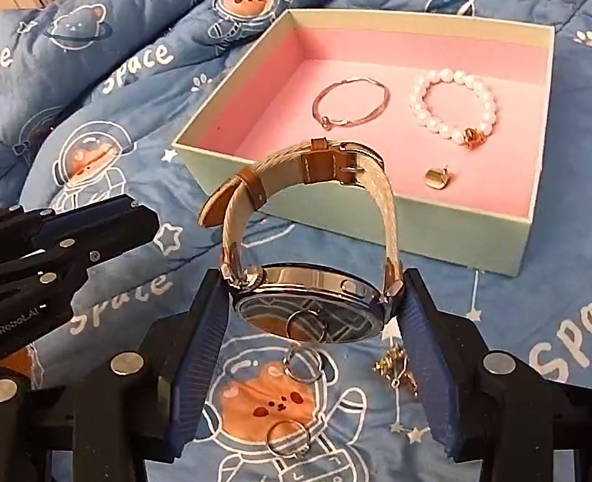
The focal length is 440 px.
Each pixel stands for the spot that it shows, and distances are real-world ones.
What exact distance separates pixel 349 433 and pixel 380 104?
0.683ft

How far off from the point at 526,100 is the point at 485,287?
13.8cm

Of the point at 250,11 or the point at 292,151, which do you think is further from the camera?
the point at 250,11

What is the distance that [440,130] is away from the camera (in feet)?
0.84

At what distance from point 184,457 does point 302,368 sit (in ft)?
0.24

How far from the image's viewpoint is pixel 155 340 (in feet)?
0.29

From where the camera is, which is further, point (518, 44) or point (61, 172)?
point (61, 172)

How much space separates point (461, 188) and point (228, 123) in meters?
0.16

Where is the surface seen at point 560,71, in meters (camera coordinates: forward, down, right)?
(0.251, -0.112, 0.188)

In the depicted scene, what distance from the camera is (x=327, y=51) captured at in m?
0.32

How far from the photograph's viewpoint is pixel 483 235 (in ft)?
0.59

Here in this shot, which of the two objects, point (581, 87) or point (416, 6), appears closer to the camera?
point (581, 87)

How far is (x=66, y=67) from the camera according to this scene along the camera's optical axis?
0.33 m

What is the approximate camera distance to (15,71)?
31.8cm

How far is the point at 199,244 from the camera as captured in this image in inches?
10.48

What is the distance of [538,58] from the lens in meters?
0.23

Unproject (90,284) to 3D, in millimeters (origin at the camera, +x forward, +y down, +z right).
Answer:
(267, 33, -135)

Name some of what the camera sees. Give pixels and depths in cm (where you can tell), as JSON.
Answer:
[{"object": "thin rose-gold bangle", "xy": [351, 104]}, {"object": "pearl bracelet", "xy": [455, 108]}, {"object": "small gold earring", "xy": [437, 177], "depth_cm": 24.1}, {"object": "gold ornament", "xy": [398, 369]}, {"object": "watch", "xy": [312, 301], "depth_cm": 11.7}]
